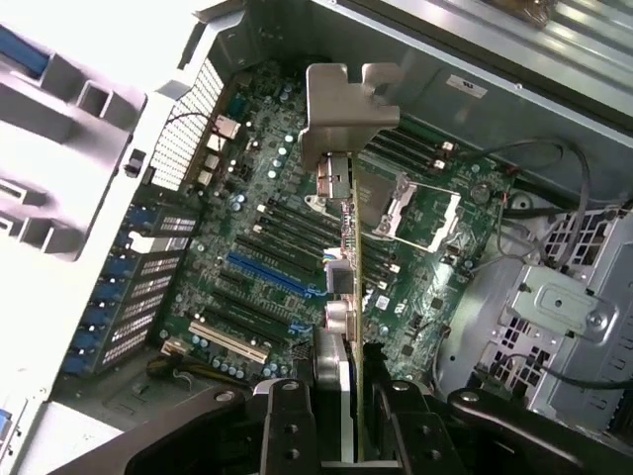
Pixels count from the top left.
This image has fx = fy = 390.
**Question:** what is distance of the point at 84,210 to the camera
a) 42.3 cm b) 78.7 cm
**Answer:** a

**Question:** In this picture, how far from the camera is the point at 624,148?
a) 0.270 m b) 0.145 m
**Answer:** a

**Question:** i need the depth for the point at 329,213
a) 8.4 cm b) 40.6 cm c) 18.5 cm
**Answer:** b

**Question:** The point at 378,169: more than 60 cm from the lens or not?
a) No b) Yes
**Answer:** a

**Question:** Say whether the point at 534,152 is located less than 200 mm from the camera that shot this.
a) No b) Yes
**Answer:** a

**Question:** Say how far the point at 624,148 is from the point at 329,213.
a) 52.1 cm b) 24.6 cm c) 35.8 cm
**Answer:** b

